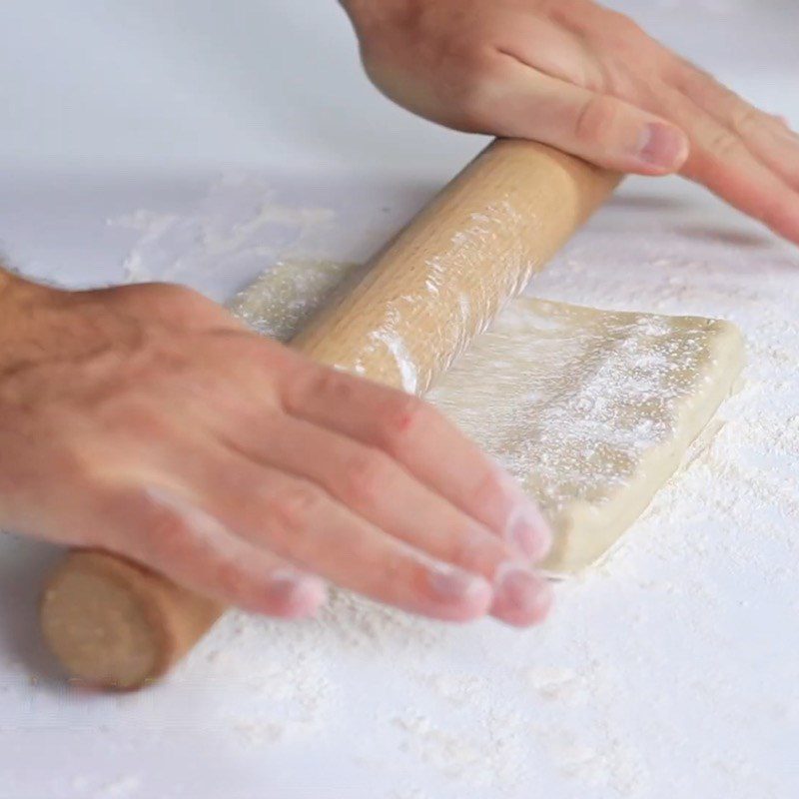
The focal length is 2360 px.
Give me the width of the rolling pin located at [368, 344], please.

0.039 m.

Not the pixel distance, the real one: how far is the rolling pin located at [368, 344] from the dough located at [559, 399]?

0.066 m.

